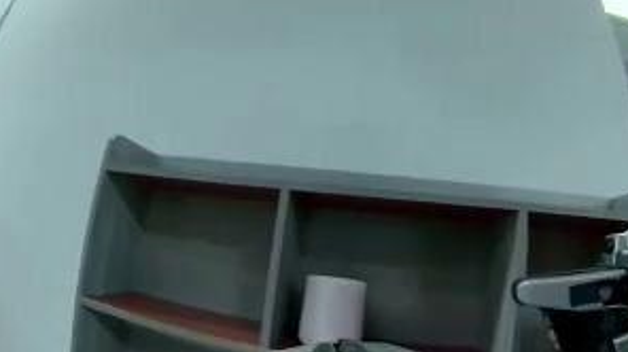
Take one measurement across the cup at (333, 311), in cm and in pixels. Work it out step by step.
Actual span ≈ 7.9 cm
Endpoints: (302, 309), (364, 313)
Apparent span = √((364 - 302)² + (313 - 309)²) = 62 px
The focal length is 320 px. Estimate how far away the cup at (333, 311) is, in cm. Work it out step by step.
Depth = focal length · actual span / apparent span = 320 · 7.9 / 62 = 40.8 cm
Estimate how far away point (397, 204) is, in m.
0.433
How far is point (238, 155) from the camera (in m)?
0.596
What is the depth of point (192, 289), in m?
0.525
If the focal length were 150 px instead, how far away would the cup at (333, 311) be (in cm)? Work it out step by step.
Depth = focal length · actual span / apparent span = 150 · 7.9 / 62 = 19.1 cm
